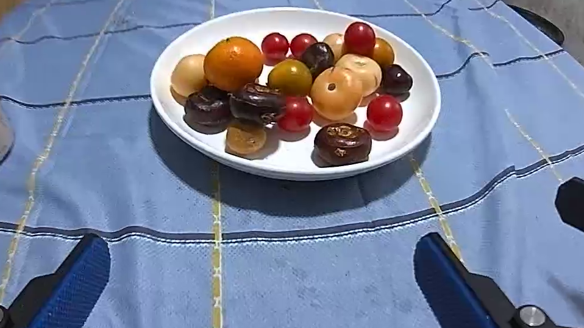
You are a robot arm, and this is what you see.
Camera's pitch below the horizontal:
46°
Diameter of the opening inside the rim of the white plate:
24.6 cm
